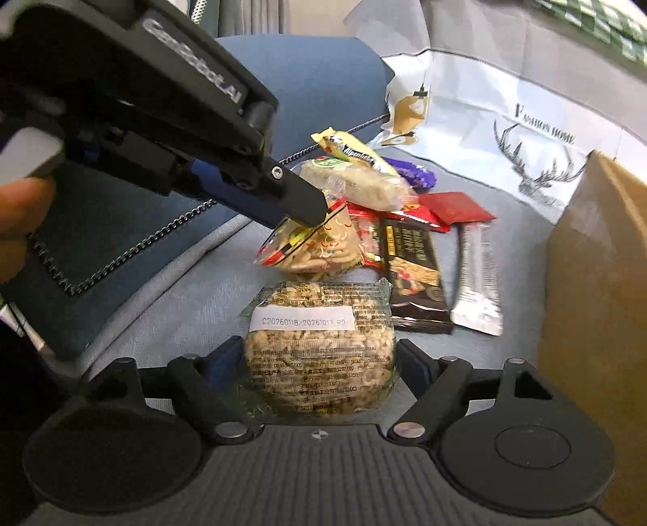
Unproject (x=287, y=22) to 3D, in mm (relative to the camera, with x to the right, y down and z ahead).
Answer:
(-103, -786, 709)

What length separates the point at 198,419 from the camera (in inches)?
2.40

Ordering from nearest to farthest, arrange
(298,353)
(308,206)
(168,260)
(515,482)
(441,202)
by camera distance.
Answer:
(515,482) → (298,353) → (308,206) → (168,260) → (441,202)

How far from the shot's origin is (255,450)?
5.1 cm

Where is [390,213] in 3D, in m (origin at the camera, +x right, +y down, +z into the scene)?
(0.065, -0.054, 0.269)

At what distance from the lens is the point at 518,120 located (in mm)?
395

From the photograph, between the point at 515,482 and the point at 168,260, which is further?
the point at 168,260

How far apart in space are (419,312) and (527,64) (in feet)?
1.689

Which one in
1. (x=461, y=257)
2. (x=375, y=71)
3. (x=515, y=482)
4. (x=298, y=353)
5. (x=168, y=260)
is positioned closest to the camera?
(x=515, y=482)

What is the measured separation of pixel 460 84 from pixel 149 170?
52.7cm

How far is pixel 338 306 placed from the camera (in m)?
0.129

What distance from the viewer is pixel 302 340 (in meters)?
0.114

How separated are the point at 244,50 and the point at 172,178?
0.626 ft

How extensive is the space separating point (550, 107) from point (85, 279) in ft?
2.188

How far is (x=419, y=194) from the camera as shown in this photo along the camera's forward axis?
0.310 meters

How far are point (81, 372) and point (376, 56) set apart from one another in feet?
1.776

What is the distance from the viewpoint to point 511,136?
41.6 centimetres

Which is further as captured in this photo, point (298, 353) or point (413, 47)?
point (413, 47)

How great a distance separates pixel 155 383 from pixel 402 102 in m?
0.525

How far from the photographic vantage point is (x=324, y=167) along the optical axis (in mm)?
294

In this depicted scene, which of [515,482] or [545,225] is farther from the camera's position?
[545,225]

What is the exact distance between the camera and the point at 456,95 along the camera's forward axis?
436 mm

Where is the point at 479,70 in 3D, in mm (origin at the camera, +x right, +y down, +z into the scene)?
(281, -355, 390)
